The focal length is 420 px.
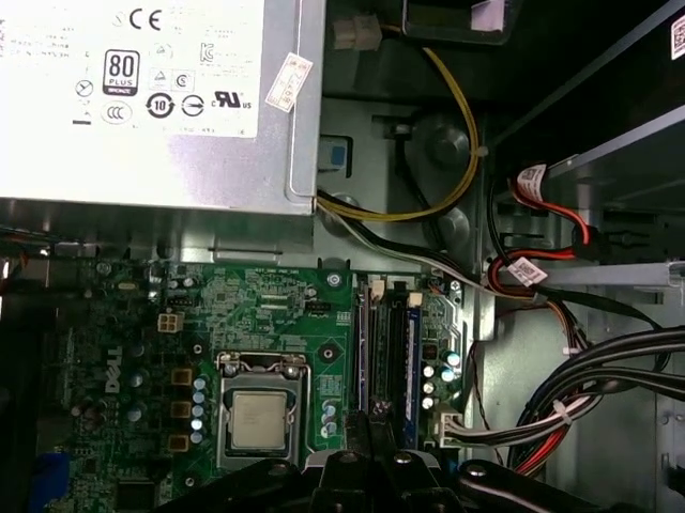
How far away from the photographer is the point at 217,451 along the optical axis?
0.24 m

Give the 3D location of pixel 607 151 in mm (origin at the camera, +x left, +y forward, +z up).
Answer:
(-102, 162, 43)

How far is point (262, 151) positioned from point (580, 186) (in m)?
0.17

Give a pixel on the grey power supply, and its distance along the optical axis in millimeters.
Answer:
(162,107), 108 millimeters

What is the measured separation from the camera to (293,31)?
111 millimetres

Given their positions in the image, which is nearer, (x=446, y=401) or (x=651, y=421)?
(x=446, y=401)

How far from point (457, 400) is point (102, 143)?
22.3 cm

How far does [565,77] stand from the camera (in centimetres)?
20.3

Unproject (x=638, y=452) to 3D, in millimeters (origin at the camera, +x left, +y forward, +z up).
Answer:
(-197, 279, -128)

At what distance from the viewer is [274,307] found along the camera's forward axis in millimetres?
248

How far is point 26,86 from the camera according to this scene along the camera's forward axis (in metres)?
0.11

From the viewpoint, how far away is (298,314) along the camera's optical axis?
24.8 centimetres

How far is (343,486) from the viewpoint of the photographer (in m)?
0.09

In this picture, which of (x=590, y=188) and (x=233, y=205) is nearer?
(x=233, y=205)

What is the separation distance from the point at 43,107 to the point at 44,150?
11 mm

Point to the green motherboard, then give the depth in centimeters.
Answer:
(257,289), 24.8 centimeters

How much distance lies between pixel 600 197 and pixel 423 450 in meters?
0.17

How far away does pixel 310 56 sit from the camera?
111 millimetres

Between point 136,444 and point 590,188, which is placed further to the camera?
point 136,444
